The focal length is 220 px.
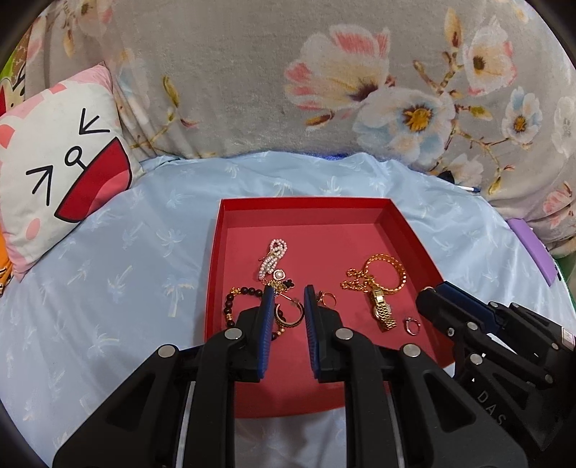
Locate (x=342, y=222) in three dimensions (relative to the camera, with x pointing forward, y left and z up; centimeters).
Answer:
(32.0, -8.0, 1.6)

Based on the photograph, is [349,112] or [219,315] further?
[349,112]

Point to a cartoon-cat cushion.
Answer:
(61, 158)

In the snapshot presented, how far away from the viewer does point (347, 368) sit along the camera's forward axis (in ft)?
0.212

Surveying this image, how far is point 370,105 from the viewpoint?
0.338 metres

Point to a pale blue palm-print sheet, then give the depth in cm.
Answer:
(119, 273), 22.4 cm

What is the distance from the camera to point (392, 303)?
23.0 cm

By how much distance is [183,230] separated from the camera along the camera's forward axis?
0.284 meters

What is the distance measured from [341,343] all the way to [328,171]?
0.354m

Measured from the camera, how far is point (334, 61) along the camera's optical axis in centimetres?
27.6

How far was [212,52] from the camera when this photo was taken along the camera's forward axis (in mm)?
262

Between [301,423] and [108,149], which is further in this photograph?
[108,149]

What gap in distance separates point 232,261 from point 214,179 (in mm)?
178

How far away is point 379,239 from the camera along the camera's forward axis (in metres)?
0.307

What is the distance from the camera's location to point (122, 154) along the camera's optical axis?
12.62 inches

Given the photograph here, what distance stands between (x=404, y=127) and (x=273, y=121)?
261 millimetres

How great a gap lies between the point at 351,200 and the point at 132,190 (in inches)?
14.43

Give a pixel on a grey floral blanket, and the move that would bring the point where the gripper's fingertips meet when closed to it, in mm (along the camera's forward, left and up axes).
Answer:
(234, 83), offset (185, 94, 299)

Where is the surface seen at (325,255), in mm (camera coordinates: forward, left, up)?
(278, -48, -27)

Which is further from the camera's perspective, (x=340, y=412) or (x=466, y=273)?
(x=466, y=273)
